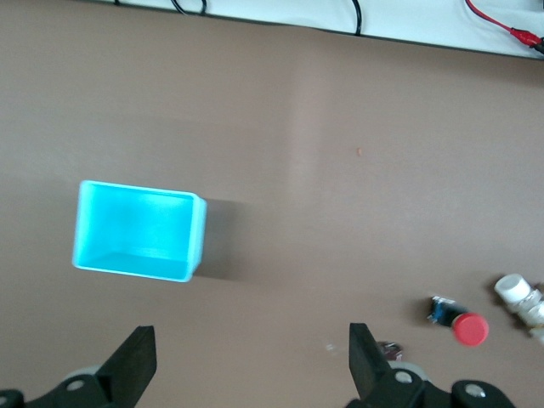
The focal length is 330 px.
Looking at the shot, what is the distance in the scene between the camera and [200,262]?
472 millimetres

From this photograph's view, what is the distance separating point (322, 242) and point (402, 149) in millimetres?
170

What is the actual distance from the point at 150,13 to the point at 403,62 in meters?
0.359

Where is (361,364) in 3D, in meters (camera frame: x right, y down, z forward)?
(0.034, 0.061, 0.127)

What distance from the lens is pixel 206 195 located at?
0.468 metres

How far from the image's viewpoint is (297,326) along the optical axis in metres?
0.472

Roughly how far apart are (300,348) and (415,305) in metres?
0.175

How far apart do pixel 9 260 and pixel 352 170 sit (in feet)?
1.698

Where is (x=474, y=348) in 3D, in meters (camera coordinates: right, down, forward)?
(0.284, 0.201, 0.464)

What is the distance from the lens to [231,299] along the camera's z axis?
47.3 cm

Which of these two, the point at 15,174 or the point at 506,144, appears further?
the point at 15,174

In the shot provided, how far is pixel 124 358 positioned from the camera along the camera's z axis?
12.0 centimetres

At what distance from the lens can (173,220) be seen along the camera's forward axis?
1.554 feet

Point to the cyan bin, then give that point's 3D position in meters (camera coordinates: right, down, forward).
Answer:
(94, 254), at (-0.238, 0.062, 0.433)

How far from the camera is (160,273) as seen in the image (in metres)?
0.423

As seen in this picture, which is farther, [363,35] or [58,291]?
[58,291]

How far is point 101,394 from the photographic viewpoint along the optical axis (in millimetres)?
98
